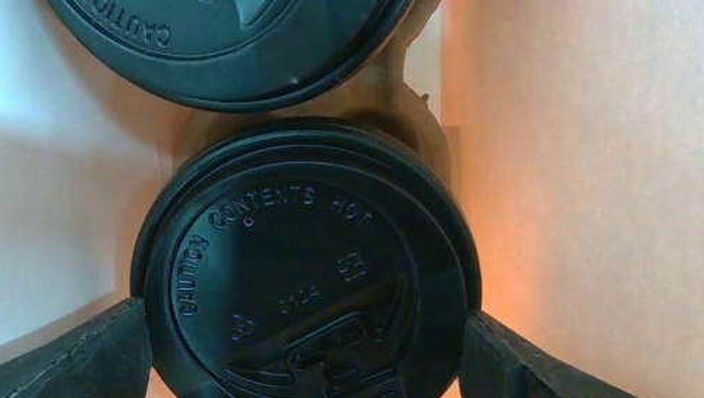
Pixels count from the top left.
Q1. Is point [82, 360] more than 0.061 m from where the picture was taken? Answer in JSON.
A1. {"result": true}

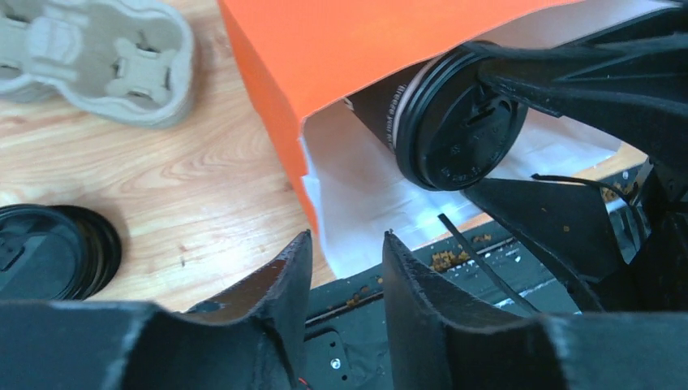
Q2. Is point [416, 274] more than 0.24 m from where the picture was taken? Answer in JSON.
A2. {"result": false}

